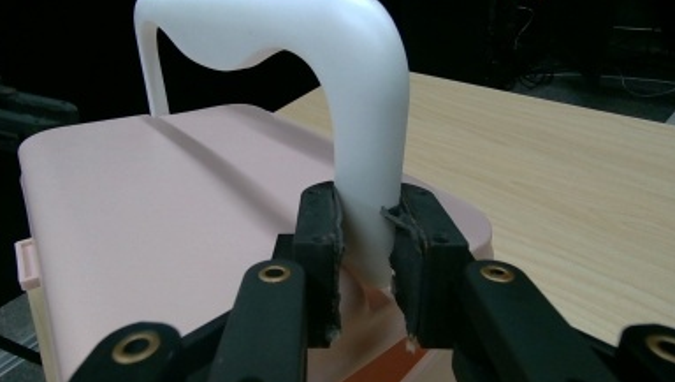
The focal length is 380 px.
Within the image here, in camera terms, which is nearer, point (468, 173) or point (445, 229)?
point (445, 229)

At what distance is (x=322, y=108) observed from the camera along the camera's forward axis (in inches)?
23.36

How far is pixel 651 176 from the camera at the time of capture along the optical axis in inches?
14.16

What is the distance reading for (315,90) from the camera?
64.7cm

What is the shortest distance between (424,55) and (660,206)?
139.0cm

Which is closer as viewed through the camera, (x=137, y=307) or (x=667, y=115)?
(x=137, y=307)

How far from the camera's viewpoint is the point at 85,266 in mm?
97

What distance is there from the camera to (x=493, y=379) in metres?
0.064

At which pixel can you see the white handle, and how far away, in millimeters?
(347, 85), 81 millimeters

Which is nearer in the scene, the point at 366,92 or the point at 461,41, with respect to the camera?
the point at 366,92

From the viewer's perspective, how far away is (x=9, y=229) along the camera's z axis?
1036mm

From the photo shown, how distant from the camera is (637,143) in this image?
0.398 meters

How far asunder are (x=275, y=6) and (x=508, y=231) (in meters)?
0.313

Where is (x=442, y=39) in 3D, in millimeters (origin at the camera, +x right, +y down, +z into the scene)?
(420, -608, 1536)

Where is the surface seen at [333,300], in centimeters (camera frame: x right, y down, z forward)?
(-0.1, 2.1, 7.5)

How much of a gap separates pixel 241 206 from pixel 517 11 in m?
1.983

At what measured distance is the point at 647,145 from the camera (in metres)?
0.394

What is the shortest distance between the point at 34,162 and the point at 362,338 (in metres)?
0.182
